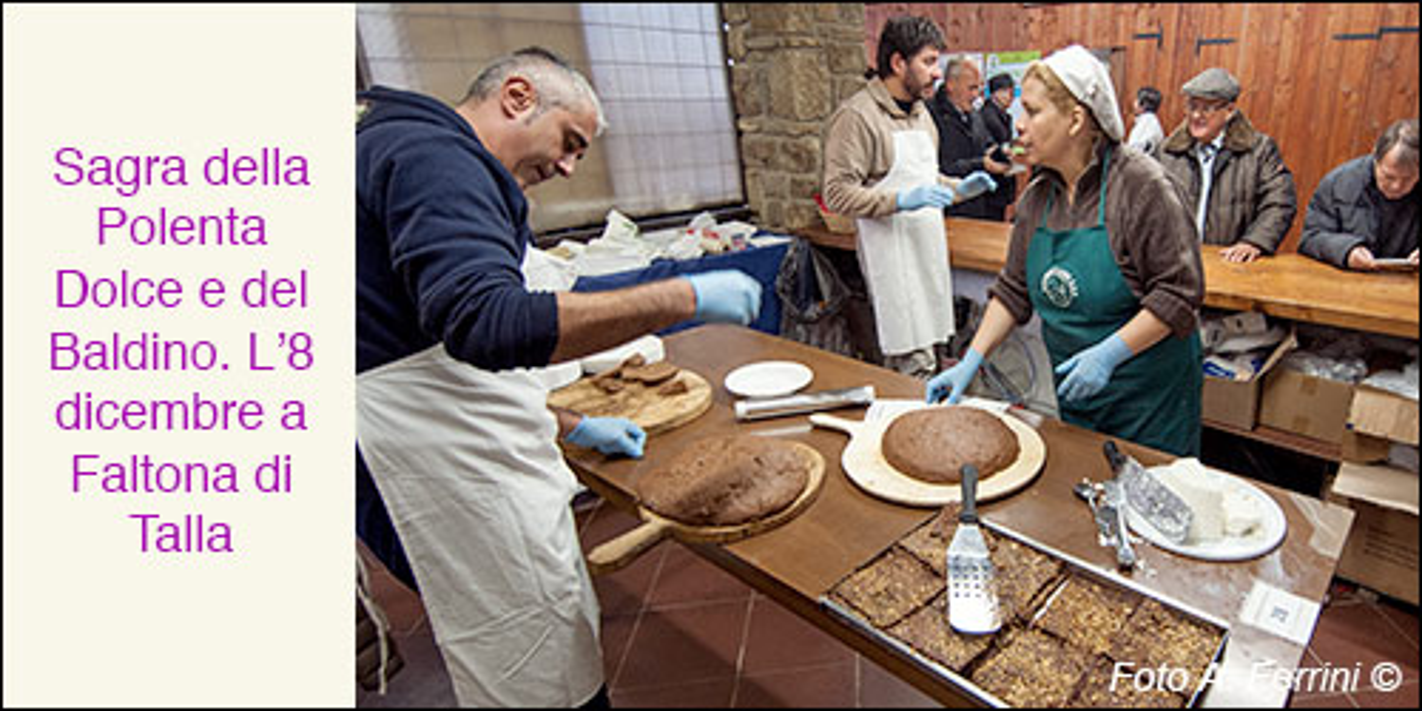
the block of cheese depth (from camera) (feet):
4.2
more remote of the round brown cake near <726, 482> and the white plate near <1224, 544>:
round brown cake
the metal cheese grater near <971, 570> camera range (feet):
4.1
point <1187, 484> depth from viewpoint (feet):
4.3
distance from camera to point <1247, 63> (feet):
3.7
